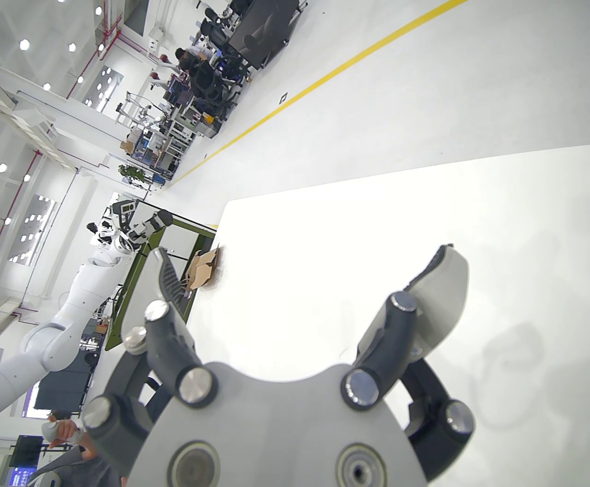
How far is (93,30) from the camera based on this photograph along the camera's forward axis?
4.59 metres

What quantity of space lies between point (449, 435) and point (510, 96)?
1.27 metres

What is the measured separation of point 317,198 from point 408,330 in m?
0.44

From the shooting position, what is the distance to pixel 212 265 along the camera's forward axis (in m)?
0.72

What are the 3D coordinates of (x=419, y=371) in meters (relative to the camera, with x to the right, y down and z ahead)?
(0.050, 0.053, 0.078)

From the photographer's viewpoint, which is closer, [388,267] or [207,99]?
[388,267]

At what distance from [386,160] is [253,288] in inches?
37.82

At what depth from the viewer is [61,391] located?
125.55 inches

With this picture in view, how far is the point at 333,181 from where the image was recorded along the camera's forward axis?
1.33 metres

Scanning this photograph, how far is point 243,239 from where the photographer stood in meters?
0.69

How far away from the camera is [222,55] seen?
10.664 feet

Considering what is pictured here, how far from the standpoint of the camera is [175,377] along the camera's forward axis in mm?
61

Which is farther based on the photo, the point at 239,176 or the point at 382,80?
the point at 239,176

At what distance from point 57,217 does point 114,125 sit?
8.621 feet

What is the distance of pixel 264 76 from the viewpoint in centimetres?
309.4

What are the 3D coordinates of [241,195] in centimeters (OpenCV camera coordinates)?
(-46.5, -37.3, 218.3)

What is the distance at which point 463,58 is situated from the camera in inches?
38.31

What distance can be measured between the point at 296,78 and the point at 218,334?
8.304 feet

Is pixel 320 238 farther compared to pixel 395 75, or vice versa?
pixel 395 75

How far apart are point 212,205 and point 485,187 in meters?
2.69

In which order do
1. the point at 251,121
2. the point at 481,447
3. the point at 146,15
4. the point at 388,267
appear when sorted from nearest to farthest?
the point at 481,447, the point at 388,267, the point at 251,121, the point at 146,15

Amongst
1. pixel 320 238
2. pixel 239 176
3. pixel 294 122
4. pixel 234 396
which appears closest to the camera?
pixel 234 396

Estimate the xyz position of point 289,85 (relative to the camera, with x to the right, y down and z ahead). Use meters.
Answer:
(0.014, -1.597, 2.306)
